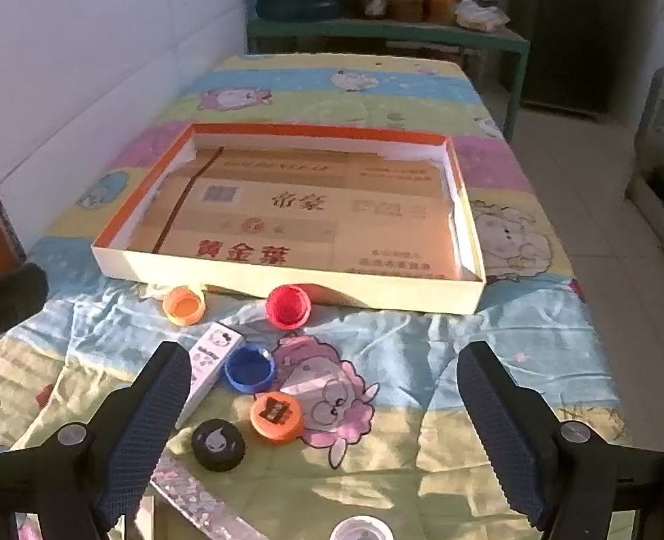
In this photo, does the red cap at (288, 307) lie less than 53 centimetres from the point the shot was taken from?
Yes.
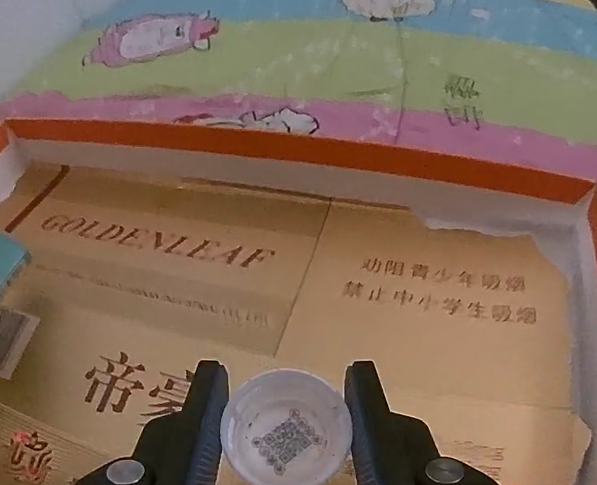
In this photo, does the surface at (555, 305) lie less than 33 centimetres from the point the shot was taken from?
Yes.
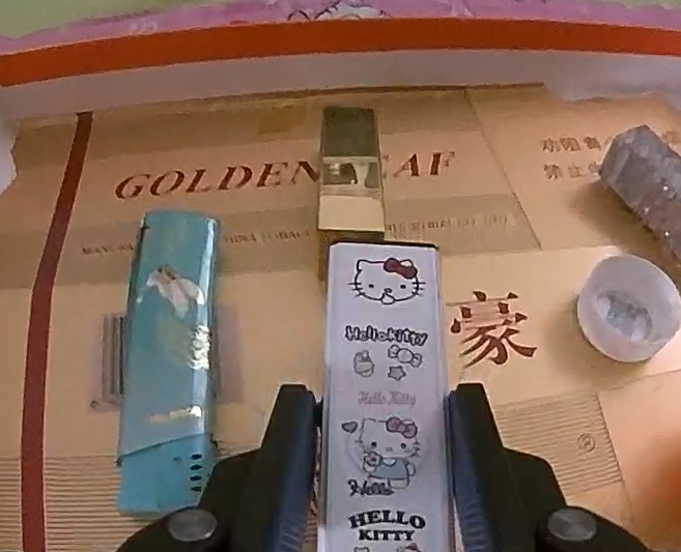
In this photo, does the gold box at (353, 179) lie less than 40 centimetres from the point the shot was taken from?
Yes.
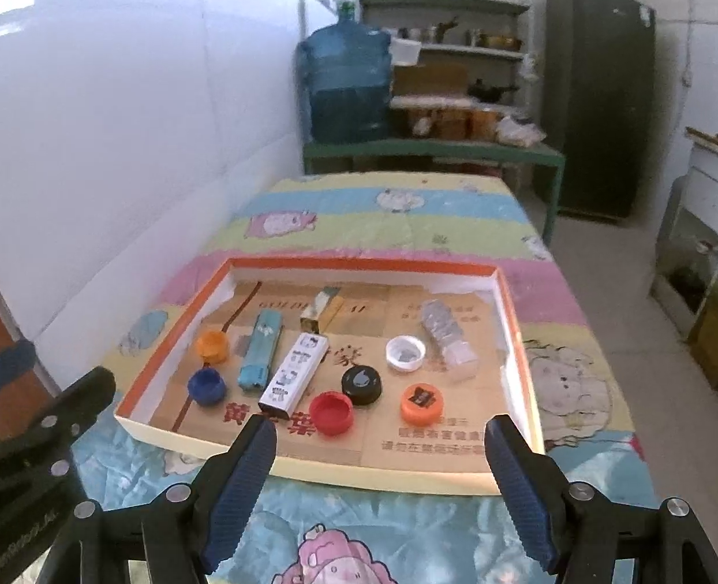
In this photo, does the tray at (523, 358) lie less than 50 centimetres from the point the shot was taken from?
Yes.
